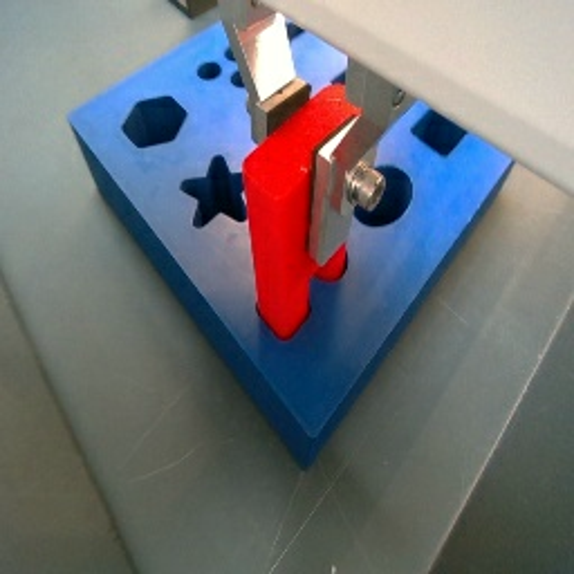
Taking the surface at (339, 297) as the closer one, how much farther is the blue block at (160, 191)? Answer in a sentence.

Relative to the camera, the blue block at (160, 191) is deeper than the surface at (339, 297) by 0.029 m.

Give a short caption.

A robot gripper works with a shape-sorting board on a grey surface.

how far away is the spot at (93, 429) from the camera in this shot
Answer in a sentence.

In camera coordinates, the spot at (93, 429) has a depth of 0.202 m.

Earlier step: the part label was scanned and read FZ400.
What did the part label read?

FZ400

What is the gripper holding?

a red peg-like piece

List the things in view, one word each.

gripper, block, peg, screw, table

